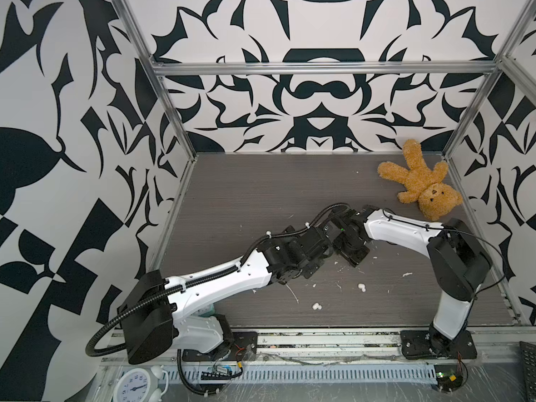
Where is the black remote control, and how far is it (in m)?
(535, 391), 0.686 m
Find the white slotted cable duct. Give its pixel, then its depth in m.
(390, 373), 0.723 m
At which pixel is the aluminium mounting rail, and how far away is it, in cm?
(297, 344), 77.2 cm
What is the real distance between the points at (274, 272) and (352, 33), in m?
0.78
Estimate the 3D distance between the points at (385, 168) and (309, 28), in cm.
58.1
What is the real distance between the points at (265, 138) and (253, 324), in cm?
74.9
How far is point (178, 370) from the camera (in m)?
0.71
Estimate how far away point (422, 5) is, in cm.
81.9
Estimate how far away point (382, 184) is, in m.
1.12
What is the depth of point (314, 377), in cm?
71.4
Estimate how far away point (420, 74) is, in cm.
99.9
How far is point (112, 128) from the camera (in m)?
0.78
